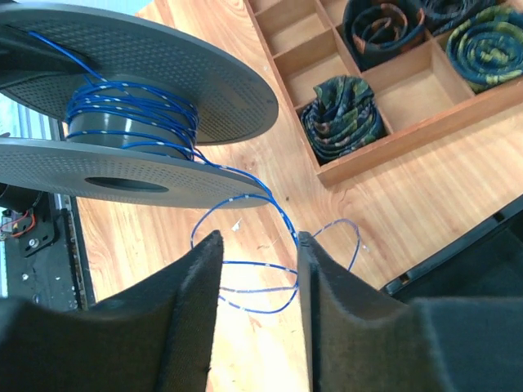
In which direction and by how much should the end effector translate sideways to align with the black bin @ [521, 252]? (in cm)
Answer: right by 23.9 cm
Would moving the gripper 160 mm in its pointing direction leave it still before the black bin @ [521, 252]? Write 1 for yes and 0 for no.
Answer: 0
